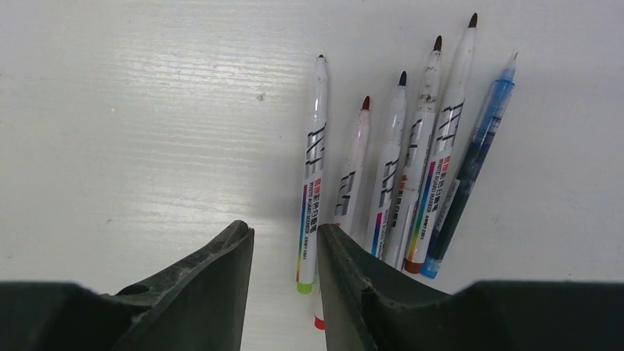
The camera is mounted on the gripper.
(1) What is the separation between the fingertips and the slim pen located at (x=495, y=103) in cm?
Solution: About 12.4 cm.
(2) distance from fingertips to the white pen located at (x=315, y=123) in cm?
Solution: About 5.9 cm.
(3) Estimate the left/right move needed to align the gripper with the blue cap located at (x=431, y=264). Give it in cm.
Solution: 8.3 cm to the right.
